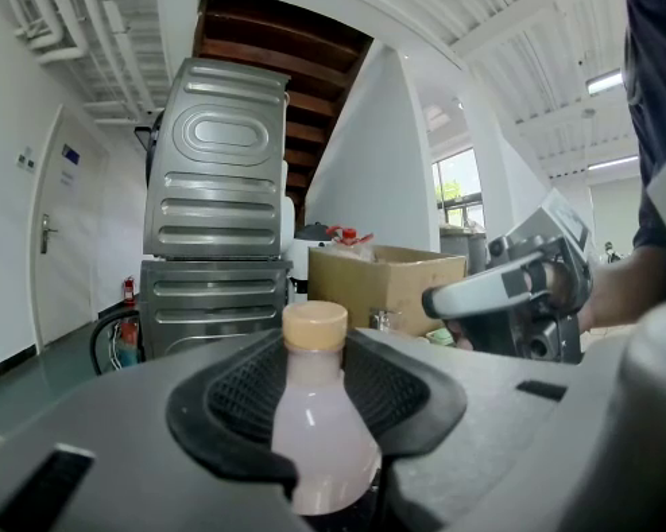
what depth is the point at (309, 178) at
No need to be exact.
About 7 ft.
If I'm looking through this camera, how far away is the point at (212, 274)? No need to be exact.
Looks like 2 ft.
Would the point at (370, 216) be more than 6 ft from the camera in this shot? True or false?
false
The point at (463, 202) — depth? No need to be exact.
17 ft, roughly.
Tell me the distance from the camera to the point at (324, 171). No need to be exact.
Estimated at 7 ft.
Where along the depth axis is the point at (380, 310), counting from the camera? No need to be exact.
I'd say 2 ft.
